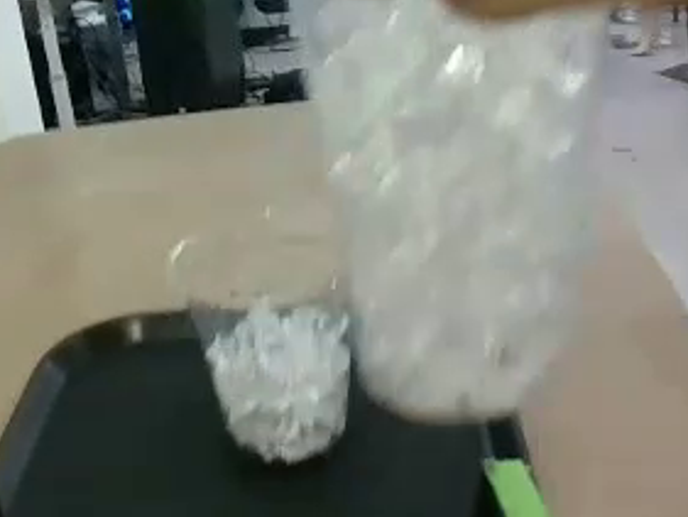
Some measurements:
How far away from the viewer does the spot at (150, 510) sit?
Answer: 392 mm.
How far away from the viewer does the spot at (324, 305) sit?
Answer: 384 mm.
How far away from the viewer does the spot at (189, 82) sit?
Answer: 3159 mm.
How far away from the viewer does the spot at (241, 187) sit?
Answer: 732 mm.
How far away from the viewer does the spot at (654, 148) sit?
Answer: 2961 mm.
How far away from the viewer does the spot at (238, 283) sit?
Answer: 379 mm.
